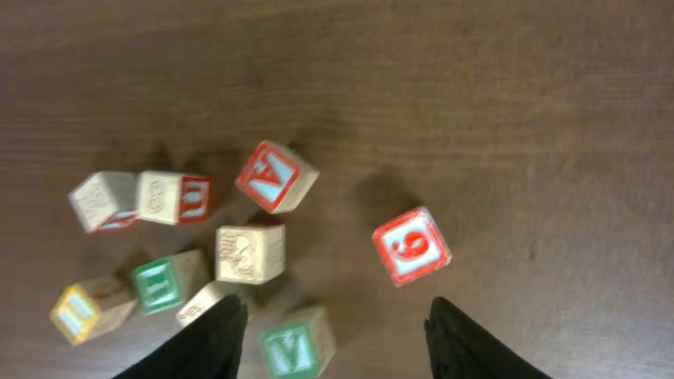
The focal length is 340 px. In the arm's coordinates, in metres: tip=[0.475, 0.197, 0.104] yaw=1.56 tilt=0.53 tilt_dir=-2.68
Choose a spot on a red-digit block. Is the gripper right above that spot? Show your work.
Red-digit block: at (415, 253)
Spot straight below the gripper: (383, 253)
Error right in the image ~ 0.019 m
Error up in the image ~ 0.005 m
Image right, in the arm's axes = (cos(yaw), sin(yaw)) = (cos(1.56), sin(1.56)) = (0.011, 1.000)
Image up, in the arm's axes = (-sin(yaw), cos(yaw)) = (-1.000, 0.011)
Move = error right * image right + error up * image up = 0.019 * (0.011, 1.000) + 0.005 * (-1.000, 0.011) = (-0.005, 0.019) m
Target = tip + move = (0.475, 0.197) + (-0.005, 0.019) = (0.470, 0.216) m
Distance to move = sqrt((-0.005)**2 + 0.019**2) = 0.01965 m
Lined up (within 0.02 m)? 0.01965 < 0.02, so yes
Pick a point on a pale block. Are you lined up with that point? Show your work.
Pale block: at (249, 245)
Spot straight below the gripper: (383, 253)
Error right in the image ~ -0.073 m
Error up in the image ~ 0.005 m
Image right, in the arm's axes = (cos(yaw), sin(yaw)) = (cos(1.56), sin(1.56)) = (0.011, 1.000)
Image up, in the arm's axes = (-sin(yaw), cos(yaw)) = (-1.000, 0.011)
Move = error right * image right + error up * image up = -0.073 * (0.011, 1.000) + 0.005 * (-1.000, 0.011) = (-0.006, -0.073) m
Target = tip + move = (0.475, 0.197) + (-0.006, -0.073) = (0.469, 0.124) m
Distance to move = sqrt((-0.006)**2 + (-0.073)**2) = 0.073 m
Lined up (within 0.02 m)? 0.073 >= 0.02, so no
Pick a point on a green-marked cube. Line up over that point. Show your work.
Green-marked cube: at (298, 345)
Spot straight below the gripper: (383, 253)
Error right in the image ~ -0.042 m
Error up in the image ~ -0.047 m
Image right, in the arm's axes = (cos(yaw), sin(yaw)) = (cos(1.56), sin(1.56)) = (0.011, 1.000)
Image up, in the arm's axes = (-sin(yaw), cos(yaw)) = (-1.000, 0.011)
Move = error right * image right + error up * image up = -0.042 * (0.011, 1.000) + (-0.047) * (-1.000, 0.011) = (0.047, -0.043) m
Target = tip + move = (0.475, 0.197) + (0.047, -0.043) = (0.522, 0.154) m
Distance to move = sqrt(0.047**2 + (-0.043)**2) = 0.064 m
Lined up before moving (within 0.02 m)? 0.064 >= 0.02, so no
